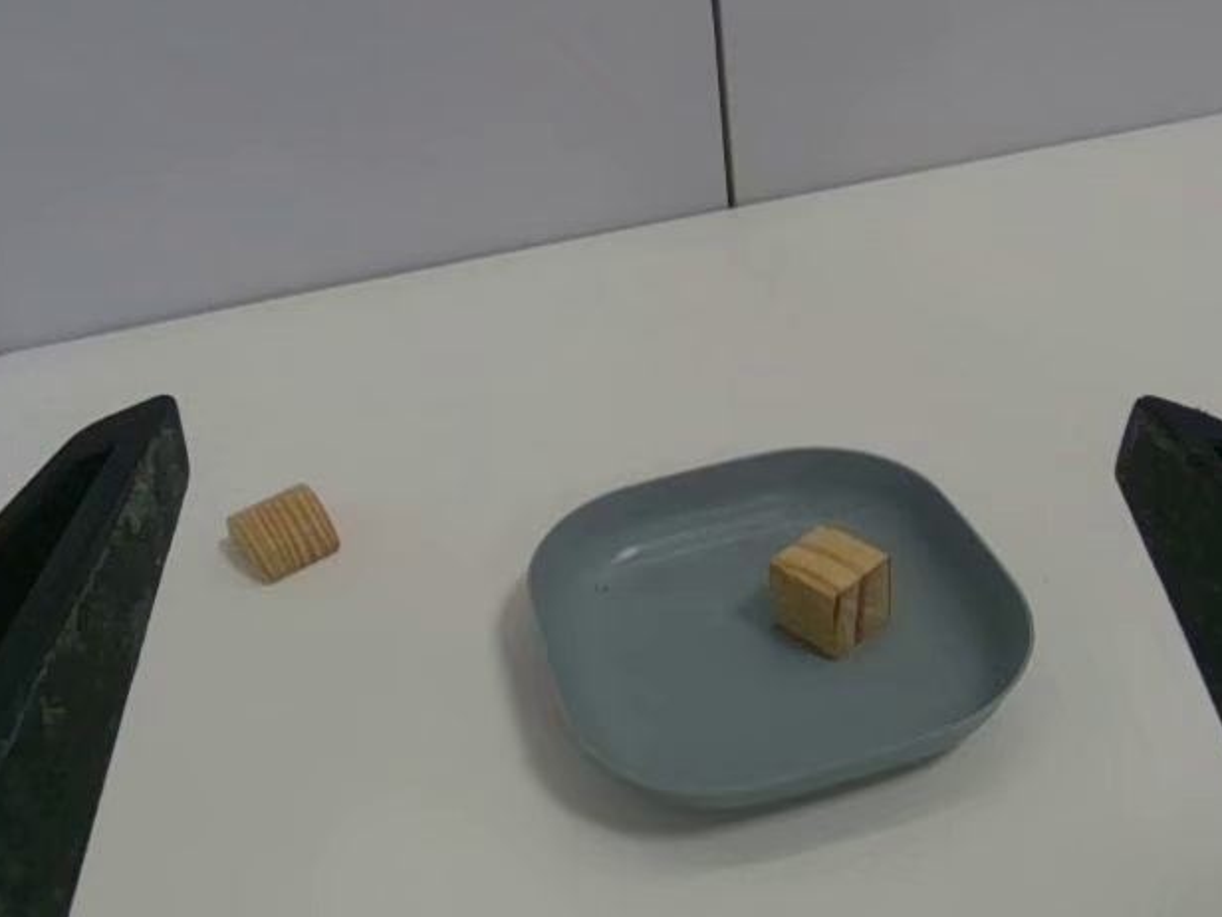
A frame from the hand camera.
If someone looks at this photo as it is, which side, right or left, should they search for the small light-wood cube near x=826, y=572?
Answer: right
Once the photo is flipped top to bottom, which side of the frame holds the wooden cube near x=286, y=528, left or right?
Answer: left
If a detector's box slid from the small light-wood cube near x=826, y=572 onto the wooden cube near x=286, y=528 by mistake, did it slide left or right?
Answer: left
